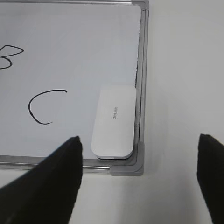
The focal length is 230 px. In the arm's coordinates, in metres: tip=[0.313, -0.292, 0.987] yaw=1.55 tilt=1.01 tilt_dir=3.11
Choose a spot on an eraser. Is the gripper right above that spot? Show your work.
Eraser: pixel (114, 121)
Spot straight below the gripper: (133, 212)
Gap right in the image ≈ -0.031 m
Gap up in the image ≈ 0.133 m
Image right, in the arm's axes = (cos(yaw), sin(yaw)) = (cos(1.55), sin(1.55)) = (0.021, 1.000)
Image up, in the arm's axes = (-sin(yaw), cos(yaw)) = (-1.000, 0.021)
Move = gap right × image right + gap up × image up = -0.031 × (0.021, 1.000) + 0.133 × (-1.000, 0.021) = (-0.134, -0.028) m
Goal = tip + move = (0.313, -0.292) + (-0.134, -0.028) = (0.179, -0.320) m
Distance to move = √((-0.134)² + (-0.028)²) = 0.137 m
Lined up (within 0.02 m)? 0.137 ≥ 0.02, so no
